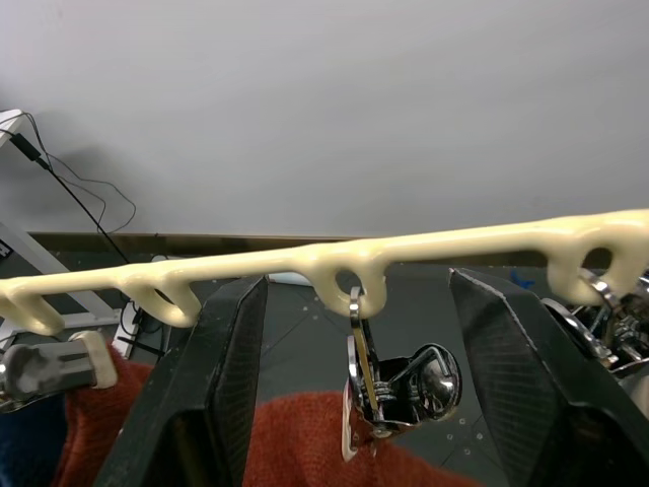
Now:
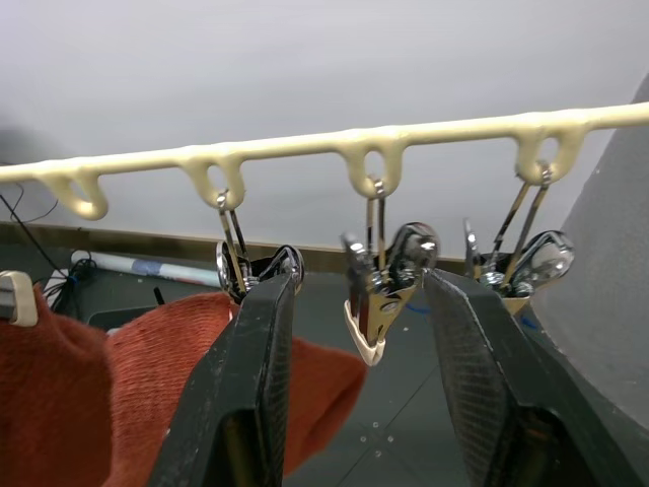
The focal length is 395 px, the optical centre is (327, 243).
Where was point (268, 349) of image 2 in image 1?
on the gripper
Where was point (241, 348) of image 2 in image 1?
on the gripper
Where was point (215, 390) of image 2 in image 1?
on the gripper
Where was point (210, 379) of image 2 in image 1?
on the gripper
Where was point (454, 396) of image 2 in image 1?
on the gripper
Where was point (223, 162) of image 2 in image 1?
moved
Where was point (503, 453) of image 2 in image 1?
on the gripper
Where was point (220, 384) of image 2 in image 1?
on the gripper
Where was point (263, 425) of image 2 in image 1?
on the gripper
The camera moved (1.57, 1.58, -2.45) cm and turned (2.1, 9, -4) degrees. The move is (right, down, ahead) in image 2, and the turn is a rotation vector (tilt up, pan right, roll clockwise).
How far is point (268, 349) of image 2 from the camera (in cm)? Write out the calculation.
Same point in image 1: it moves with the camera, so can't triangulate
Estimated depth ~ 6.8 cm
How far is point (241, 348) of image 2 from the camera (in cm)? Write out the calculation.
Same point in image 1: it moves with the camera, so can't triangulate
Estimated depth ~ 6.8 cm
